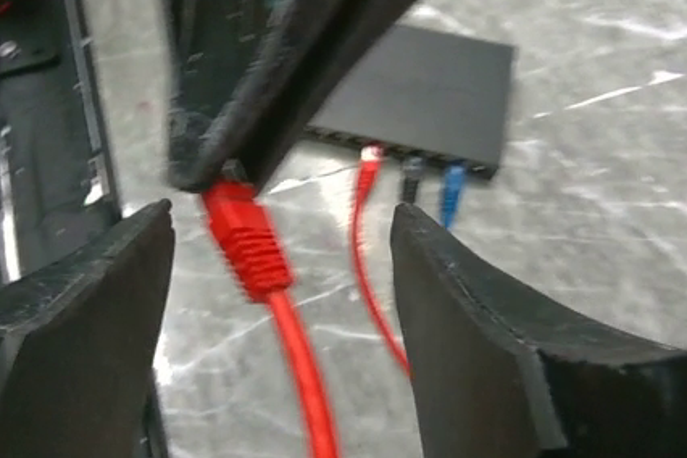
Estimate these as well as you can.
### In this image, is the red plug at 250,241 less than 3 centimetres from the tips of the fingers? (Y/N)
Y

